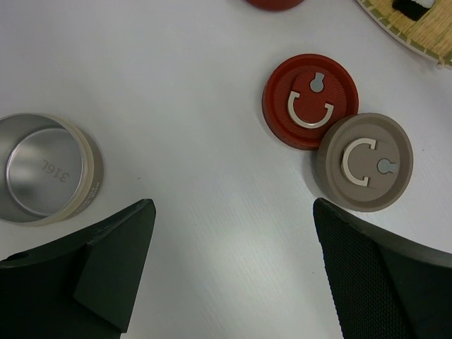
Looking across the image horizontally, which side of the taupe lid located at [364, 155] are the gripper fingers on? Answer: left
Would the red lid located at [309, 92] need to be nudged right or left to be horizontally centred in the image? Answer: left
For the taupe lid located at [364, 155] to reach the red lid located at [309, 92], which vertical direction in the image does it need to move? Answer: up
